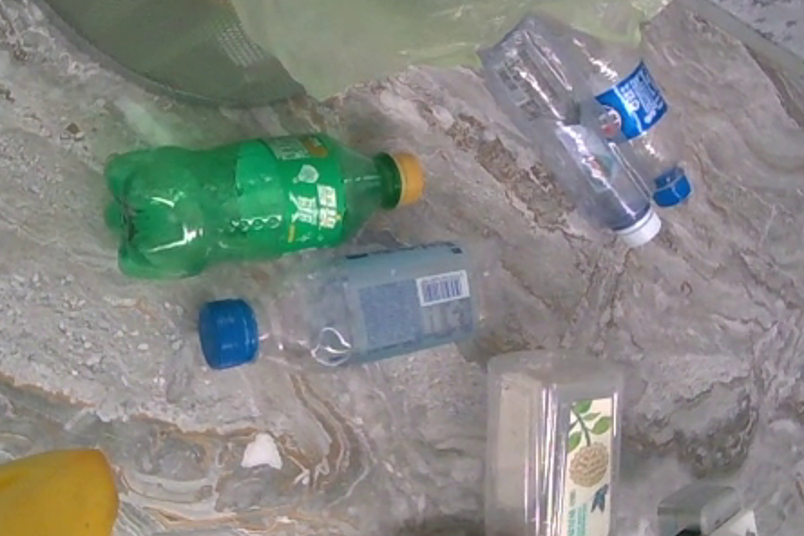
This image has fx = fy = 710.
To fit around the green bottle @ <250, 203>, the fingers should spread fifty-nine millimetres.
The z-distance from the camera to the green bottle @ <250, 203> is three hundred twenty-seven millimetres.
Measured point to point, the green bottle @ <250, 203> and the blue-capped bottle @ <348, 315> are seventy-two millimetres apart.
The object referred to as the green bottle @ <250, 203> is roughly one hundred sixty-one millimetres long.
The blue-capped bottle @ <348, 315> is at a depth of three hundred forty-eight millimetres.
